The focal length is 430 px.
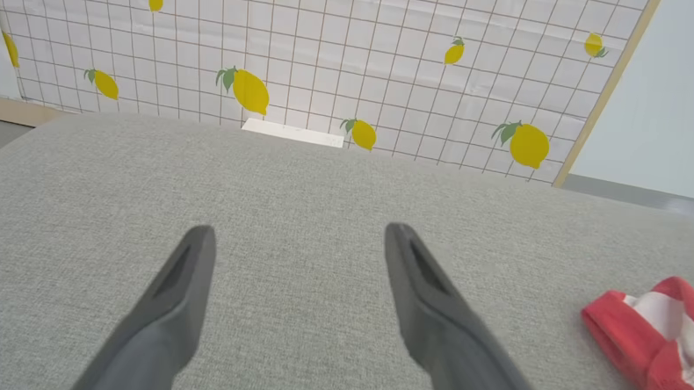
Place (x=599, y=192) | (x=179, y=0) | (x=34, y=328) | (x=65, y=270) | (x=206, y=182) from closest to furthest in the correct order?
(x=34, y=328), (x=65, y=270), (x=206, y=182), (x=179, y=0), (x=599, y=192)

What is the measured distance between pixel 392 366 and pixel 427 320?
15.2 centimetres

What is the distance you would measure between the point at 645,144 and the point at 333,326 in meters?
1.158

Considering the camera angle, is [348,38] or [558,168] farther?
[558,168]

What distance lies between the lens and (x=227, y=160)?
14.43 inches

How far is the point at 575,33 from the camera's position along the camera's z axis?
830mm

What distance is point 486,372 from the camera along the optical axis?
0.070 m

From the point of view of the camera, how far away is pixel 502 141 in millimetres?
948

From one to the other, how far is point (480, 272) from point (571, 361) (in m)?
0.072

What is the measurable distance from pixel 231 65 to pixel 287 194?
0.649m

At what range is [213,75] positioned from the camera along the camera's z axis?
90.1 cm

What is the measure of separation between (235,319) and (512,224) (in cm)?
23.7

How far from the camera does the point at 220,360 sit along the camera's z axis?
7.98 inches

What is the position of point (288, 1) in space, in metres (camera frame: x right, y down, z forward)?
(-0.112, -0.370, 0.815)

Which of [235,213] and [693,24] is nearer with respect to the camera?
[235,213]

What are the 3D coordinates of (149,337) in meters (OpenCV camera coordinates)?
(-0.035, 0.025, 0.071)

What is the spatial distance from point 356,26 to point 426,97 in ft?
0.656

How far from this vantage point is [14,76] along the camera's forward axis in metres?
0.928

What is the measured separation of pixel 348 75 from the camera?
888mm

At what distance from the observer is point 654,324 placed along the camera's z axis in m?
0.243

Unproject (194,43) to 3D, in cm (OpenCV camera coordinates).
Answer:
(-31.6, -31.9, 86.5)

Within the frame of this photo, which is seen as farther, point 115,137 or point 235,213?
point 115,137

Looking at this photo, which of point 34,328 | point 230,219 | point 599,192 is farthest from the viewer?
point 599,192
